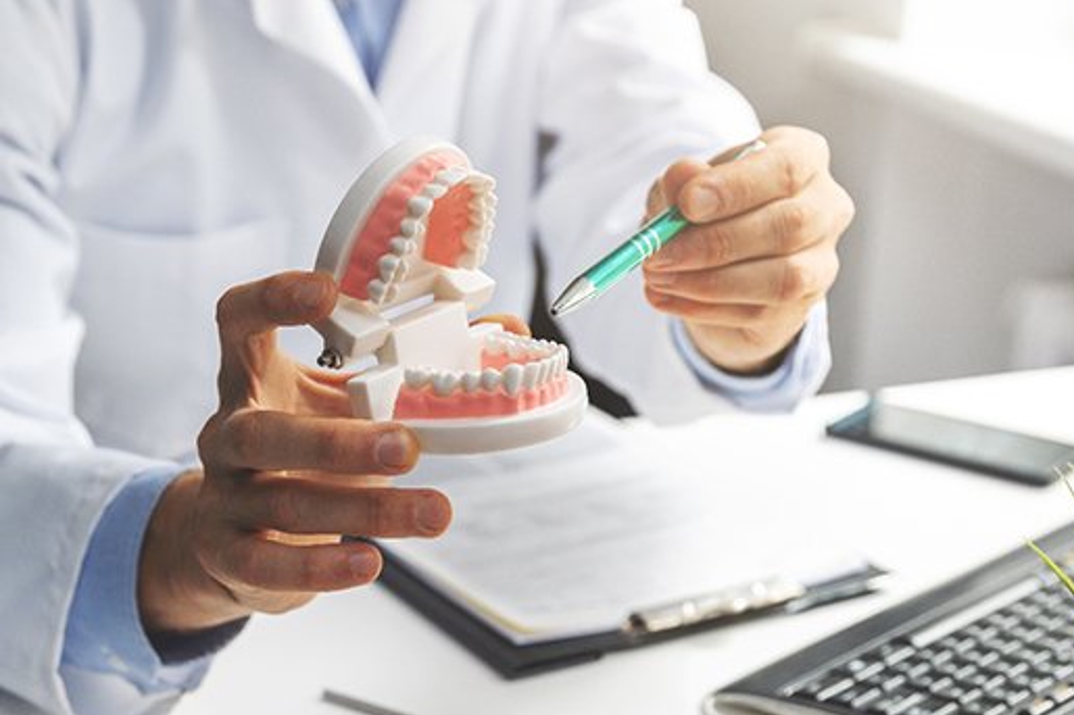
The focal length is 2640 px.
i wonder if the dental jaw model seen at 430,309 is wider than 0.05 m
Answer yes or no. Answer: yes
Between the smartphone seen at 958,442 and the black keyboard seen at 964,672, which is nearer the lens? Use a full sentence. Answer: From the camera's viewpoint, the closer of the black keyboard seen at 964,672 and the smartphone seen at 958,442 is the black keyboard.
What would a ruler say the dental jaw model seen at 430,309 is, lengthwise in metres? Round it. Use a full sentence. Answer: In real life, the dental jaw model seen at 430,309 is about 0.1 m long.
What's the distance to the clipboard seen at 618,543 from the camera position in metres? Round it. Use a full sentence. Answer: In this image, the depth of the clipboard seen at 618,543 is roughly 1.3 m.
